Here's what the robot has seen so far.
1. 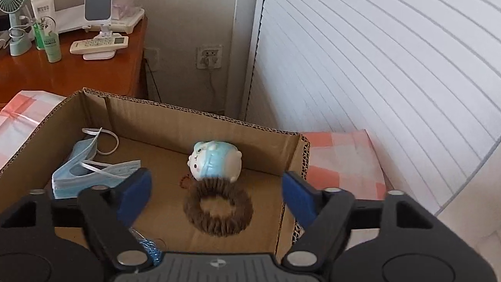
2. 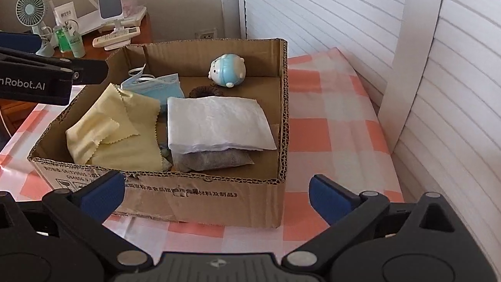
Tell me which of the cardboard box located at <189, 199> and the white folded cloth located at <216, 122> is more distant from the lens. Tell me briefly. The white folded cloth, by depth.
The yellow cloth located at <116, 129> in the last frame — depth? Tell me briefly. About 29.0 centimeters from the camera.
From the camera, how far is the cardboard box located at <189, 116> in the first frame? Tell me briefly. Around 28.0 centimeters.
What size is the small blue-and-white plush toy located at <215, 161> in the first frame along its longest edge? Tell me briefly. 4.9 centimeters or so.
